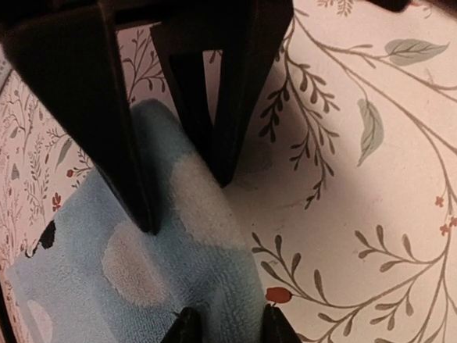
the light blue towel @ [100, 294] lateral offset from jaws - 7 cm left
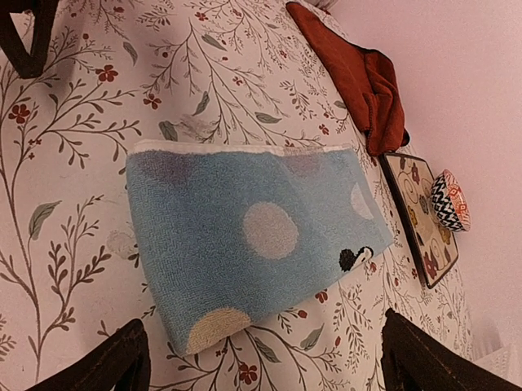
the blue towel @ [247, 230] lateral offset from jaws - 1 cm left
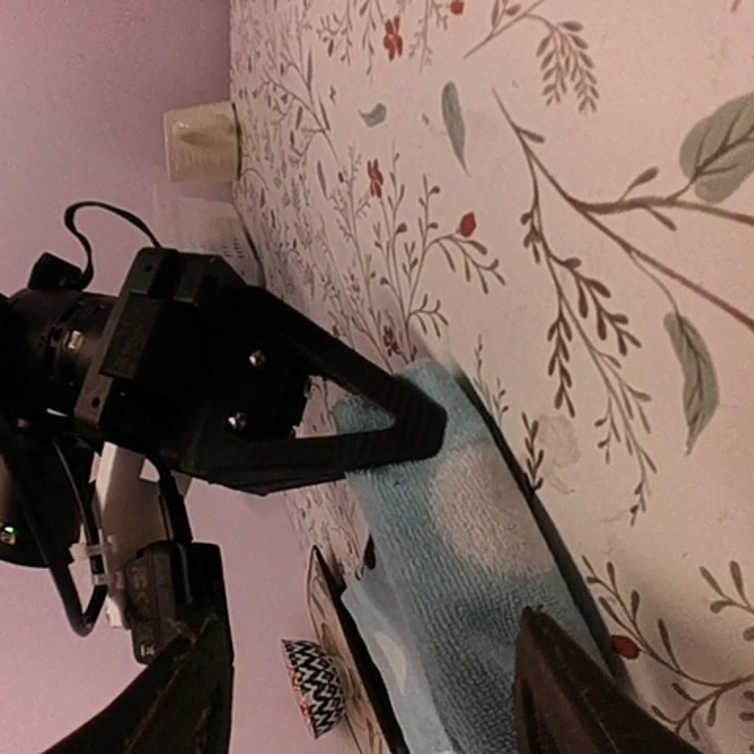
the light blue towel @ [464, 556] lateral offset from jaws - 2 cm right
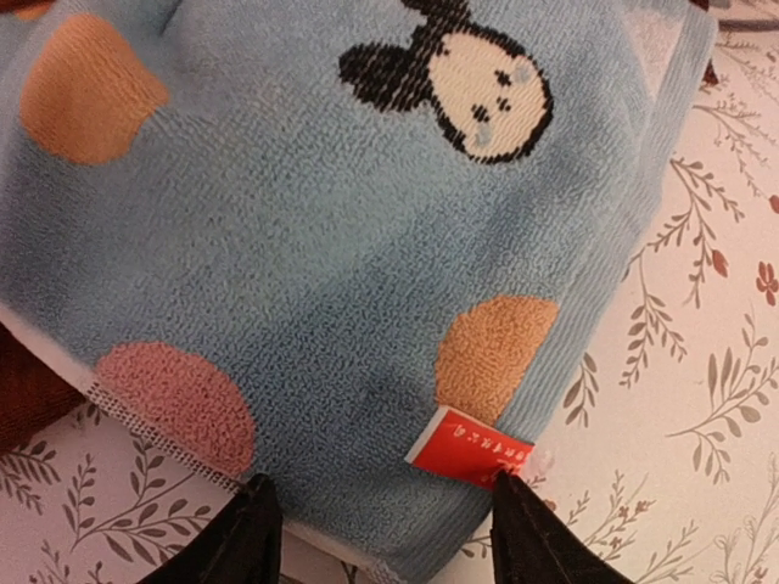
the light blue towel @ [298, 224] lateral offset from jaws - 2 cm left
